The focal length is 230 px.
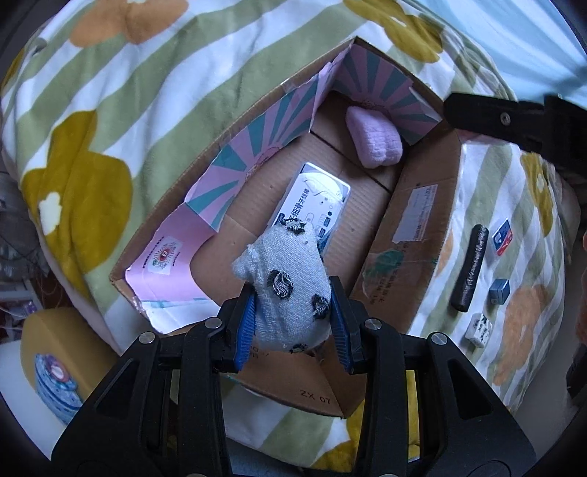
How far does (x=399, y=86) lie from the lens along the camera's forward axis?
207 millimetres

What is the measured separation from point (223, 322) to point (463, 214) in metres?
0.380

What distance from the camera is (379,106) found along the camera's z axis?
25.0 centimetres

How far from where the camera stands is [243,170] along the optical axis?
0.611ft

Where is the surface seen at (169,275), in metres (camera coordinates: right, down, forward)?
(-0.094, 0.039, 0.150)

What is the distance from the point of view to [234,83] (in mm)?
236

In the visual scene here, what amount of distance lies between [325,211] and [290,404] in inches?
6.26

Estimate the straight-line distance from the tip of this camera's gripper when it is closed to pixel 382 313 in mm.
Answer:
81

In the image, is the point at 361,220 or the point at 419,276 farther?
the point at 361,220

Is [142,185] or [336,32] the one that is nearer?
[142,185]

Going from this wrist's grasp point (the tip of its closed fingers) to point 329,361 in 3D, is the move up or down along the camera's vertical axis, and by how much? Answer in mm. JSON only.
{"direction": "down", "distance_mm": 84}

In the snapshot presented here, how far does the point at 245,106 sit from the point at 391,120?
186 millimetres

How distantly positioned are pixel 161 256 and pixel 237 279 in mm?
82

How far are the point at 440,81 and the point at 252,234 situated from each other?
437 mm

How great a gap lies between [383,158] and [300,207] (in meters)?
0.120

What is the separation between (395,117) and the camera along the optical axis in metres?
0.249

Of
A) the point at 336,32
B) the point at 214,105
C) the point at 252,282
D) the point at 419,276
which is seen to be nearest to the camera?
the point at 252,282

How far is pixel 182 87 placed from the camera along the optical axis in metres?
0.217

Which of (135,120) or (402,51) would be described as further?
(402,51)

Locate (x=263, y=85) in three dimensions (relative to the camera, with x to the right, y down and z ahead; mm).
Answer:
(-38, -174, 242)

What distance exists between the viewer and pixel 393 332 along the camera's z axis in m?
0.067

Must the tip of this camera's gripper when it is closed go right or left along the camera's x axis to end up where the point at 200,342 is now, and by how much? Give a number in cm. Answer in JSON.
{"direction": "left", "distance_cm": 3.1}

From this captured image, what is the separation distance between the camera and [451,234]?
0.279 m

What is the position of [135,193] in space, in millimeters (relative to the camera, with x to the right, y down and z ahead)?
(-167, -32, 196)

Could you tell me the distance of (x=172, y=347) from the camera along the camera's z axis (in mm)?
64

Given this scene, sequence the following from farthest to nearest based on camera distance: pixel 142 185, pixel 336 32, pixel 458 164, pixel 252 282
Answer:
pixel 336 32 → pixel 142 185 → pixel 458 164 → pixel 252 282

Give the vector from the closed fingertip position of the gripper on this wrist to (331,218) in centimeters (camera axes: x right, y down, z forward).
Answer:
(3.5, -4.1, 7.3)
